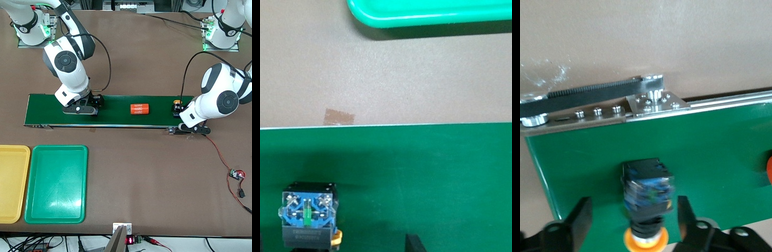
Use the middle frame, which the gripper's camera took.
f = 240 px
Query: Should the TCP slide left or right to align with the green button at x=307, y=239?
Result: left
